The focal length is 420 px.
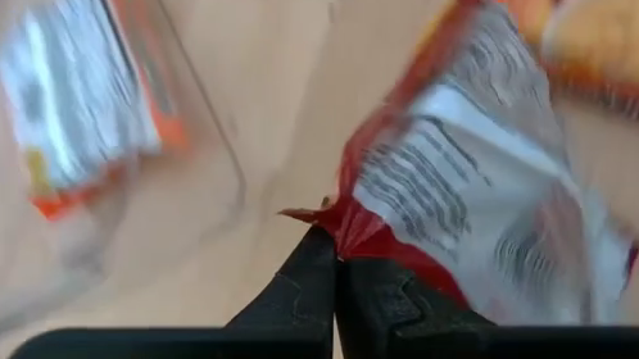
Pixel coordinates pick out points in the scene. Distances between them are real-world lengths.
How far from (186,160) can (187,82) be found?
0.167 ft

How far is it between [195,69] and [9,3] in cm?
19.1

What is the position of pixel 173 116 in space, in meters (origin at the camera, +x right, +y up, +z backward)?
(-0.083, 0.036, -0.233)

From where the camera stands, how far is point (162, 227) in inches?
9.80

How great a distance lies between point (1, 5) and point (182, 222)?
0.249 m

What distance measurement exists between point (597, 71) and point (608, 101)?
2.4cm

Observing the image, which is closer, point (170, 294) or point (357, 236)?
point (357, 236)

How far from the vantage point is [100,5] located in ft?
0.792

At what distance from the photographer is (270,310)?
0.205ft

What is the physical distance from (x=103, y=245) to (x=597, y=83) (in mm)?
282

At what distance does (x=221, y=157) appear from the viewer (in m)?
0.243

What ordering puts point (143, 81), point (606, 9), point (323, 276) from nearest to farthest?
point (323, 276) → point (606, 9) → point (143, 81)

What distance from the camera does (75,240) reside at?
268 millimetres

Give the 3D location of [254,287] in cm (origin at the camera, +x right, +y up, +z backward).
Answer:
(-3.6, -6.0, -23.0)

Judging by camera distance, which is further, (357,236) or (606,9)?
(606,9)

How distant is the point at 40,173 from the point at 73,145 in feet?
0.100

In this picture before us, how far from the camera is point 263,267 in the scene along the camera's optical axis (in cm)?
23.0

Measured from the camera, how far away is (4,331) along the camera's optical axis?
27.7 centimetres

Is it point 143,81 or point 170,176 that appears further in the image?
point 170,176

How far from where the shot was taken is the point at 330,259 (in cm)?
8.2

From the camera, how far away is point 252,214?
0.236 meters

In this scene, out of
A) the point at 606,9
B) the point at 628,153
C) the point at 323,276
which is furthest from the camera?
the point at 628,153

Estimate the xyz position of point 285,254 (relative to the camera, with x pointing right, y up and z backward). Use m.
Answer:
(-0.019, -0.041, -0.228)
